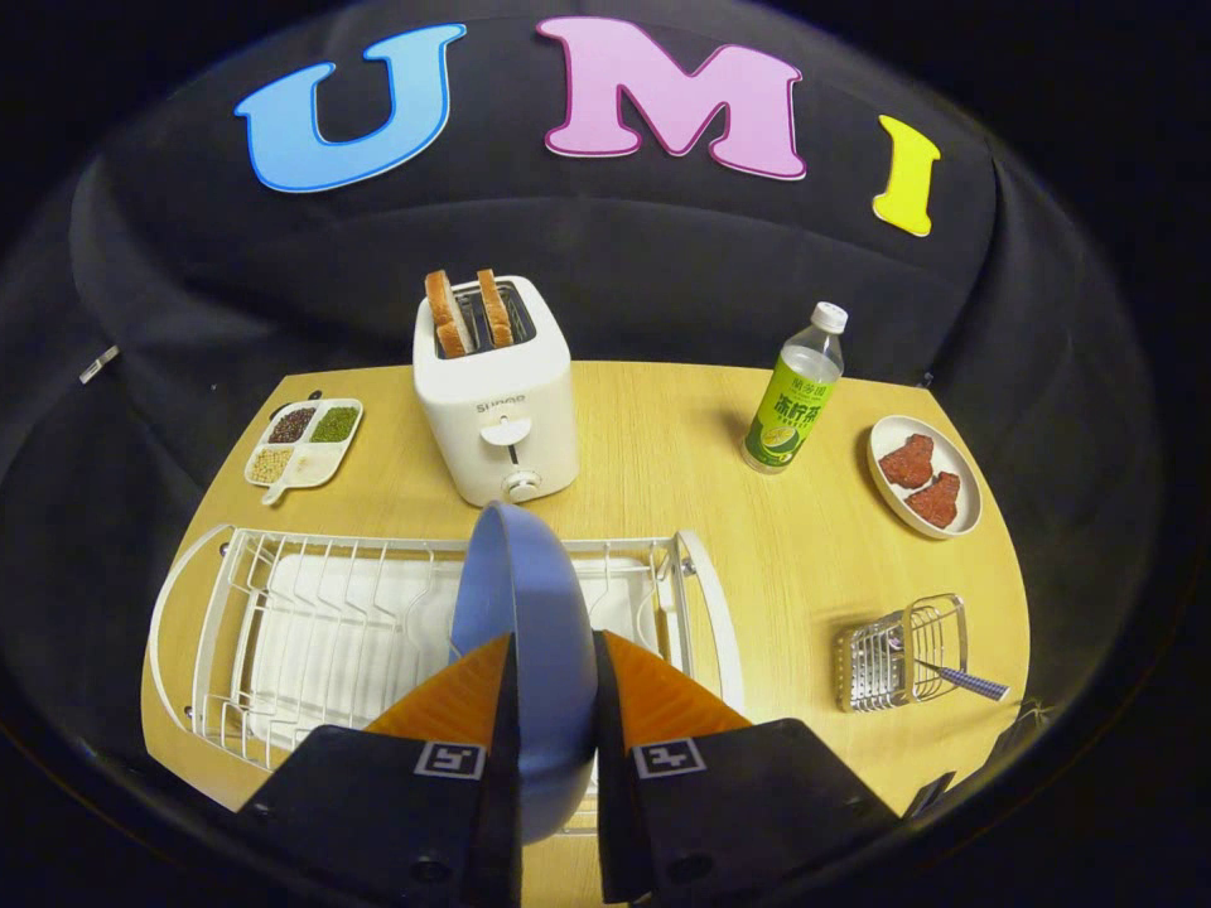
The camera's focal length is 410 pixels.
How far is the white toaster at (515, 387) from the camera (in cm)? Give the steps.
Actual size ≈ 11.5 cm
Edges: (423, 406), (571, 377)
Apparent size = √((571 - 423)² + (406 - 377)²) = 151 px
Distance = focal length × actual size / apparent size = 410 × 11.5 / 151 = 31.2 cm
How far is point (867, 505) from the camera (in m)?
0.392
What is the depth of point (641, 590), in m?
0.345
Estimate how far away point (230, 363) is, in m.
0.559
